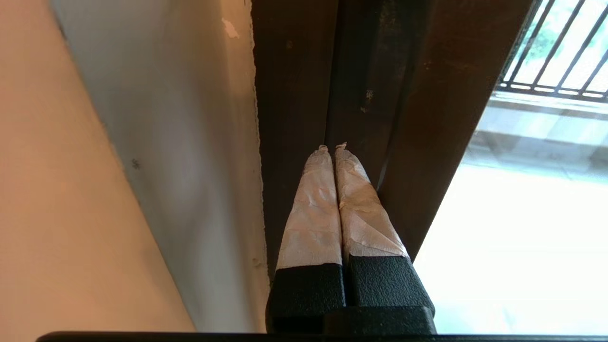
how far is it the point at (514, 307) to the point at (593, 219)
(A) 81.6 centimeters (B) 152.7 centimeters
A
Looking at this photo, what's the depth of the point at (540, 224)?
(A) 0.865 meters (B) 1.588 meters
B
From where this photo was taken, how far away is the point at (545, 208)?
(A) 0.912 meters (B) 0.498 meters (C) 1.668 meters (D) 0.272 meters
C
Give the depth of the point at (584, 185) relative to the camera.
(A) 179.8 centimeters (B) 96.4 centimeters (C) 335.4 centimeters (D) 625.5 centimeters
A
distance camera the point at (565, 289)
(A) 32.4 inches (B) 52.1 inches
B
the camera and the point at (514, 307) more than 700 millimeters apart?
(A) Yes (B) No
A
